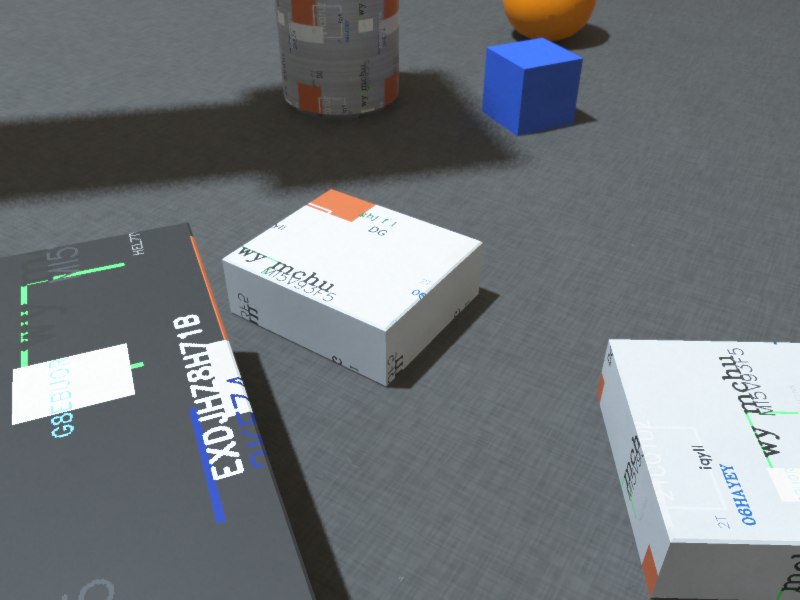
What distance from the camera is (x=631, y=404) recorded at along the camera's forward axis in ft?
0.808

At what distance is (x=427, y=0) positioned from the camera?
0.717m

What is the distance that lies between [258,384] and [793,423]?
190 millimetres

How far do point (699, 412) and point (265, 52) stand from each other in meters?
0.473

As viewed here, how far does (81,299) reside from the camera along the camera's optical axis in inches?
9.25

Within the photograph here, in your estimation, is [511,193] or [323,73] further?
[323,73]

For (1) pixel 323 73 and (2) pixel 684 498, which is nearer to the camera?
(2) pixel 684 498

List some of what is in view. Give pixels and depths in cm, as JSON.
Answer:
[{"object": "box", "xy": [355, 282], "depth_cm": 29.9}]

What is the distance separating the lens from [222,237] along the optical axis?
380 mm

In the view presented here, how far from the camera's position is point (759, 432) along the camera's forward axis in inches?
9.31

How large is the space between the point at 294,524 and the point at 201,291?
8.1 cm

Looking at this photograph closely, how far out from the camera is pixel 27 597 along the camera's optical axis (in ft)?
0.505

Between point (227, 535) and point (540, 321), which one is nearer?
point (227, 535)

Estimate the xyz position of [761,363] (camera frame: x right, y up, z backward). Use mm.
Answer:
(126, -22, -262)

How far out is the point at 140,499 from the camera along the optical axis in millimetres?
174

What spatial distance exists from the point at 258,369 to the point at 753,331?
0.689 ft

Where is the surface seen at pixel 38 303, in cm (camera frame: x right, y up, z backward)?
(-11.2, -0.1, -23.3)

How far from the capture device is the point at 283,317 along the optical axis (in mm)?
309
